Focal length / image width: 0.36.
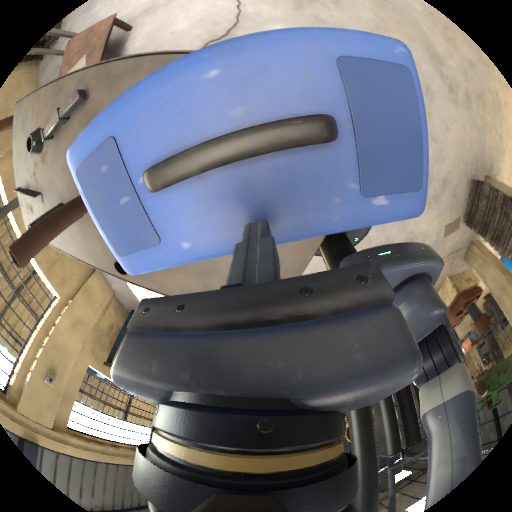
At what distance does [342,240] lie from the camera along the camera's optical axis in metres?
0.859

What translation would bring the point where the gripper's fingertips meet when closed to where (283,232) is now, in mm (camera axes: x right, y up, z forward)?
(23, 1, 13)

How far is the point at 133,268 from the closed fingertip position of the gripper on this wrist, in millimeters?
173

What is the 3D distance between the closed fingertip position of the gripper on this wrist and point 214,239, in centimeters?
4.7

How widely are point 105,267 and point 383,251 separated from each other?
760mm

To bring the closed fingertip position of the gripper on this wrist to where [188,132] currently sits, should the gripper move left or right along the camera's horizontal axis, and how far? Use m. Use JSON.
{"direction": "left", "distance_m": 0.056}

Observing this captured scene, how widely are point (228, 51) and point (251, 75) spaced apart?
30 millimetres

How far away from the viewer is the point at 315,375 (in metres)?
0.037

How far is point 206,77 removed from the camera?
8.9 centimetres

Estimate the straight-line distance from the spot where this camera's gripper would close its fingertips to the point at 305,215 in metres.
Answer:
0.044

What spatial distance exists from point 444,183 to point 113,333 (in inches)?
147.94

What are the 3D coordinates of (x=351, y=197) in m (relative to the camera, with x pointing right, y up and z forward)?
(0.085, 0.052, 0.143)

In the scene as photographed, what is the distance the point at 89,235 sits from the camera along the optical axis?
38.5 centimetres

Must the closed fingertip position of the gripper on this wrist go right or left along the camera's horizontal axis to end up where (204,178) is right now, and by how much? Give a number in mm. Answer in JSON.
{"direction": "left", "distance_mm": 45}

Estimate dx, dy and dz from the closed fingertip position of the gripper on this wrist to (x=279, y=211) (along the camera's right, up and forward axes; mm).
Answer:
(18, 18, 1)

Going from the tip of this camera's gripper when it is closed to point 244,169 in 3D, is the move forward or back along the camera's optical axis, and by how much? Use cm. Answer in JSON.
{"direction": "back", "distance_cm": 1.9}

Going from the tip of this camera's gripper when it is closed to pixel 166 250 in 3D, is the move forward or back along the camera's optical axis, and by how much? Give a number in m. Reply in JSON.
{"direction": "forward", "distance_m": 0.030}

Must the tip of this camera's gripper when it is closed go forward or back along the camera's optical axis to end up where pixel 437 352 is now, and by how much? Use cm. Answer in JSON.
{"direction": "forward", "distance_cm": 1.9}

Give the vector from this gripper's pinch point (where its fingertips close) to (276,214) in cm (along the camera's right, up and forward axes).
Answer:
(1.6, 1.6, 0.3)

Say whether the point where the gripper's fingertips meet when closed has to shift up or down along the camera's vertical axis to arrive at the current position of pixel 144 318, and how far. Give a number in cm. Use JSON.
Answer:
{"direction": "down", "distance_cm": 4.8}
